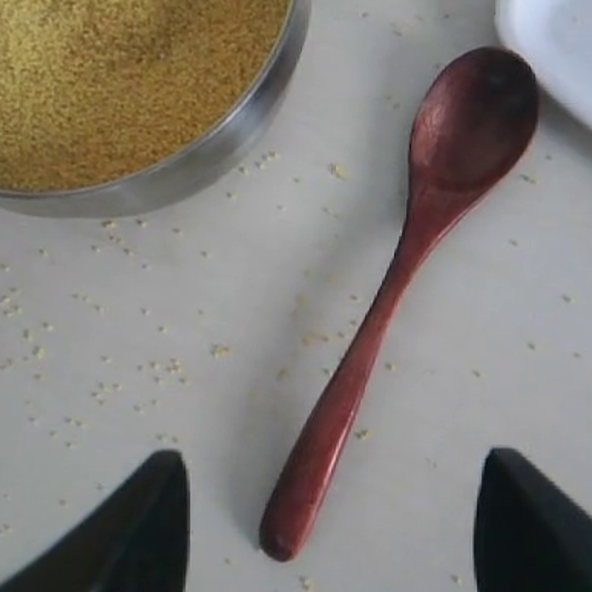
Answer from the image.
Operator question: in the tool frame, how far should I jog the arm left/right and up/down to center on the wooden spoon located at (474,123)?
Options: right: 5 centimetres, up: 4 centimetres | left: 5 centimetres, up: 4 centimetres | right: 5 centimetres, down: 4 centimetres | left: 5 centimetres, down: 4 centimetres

right: 5 centimetres, up: 4 centimetres

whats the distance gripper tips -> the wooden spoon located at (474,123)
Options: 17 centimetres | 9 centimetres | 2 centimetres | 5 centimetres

17 centimetres

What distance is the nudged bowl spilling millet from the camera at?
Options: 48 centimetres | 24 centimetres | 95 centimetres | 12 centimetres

24 centimetres

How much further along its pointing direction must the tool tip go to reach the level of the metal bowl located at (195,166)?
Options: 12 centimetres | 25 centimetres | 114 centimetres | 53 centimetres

12 centimetres

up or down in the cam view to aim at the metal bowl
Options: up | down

up

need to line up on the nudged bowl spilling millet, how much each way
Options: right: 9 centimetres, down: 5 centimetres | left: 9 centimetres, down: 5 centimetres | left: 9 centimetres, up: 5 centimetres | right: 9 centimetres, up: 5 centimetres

left: 9 centimetres, up: 5 centimetres

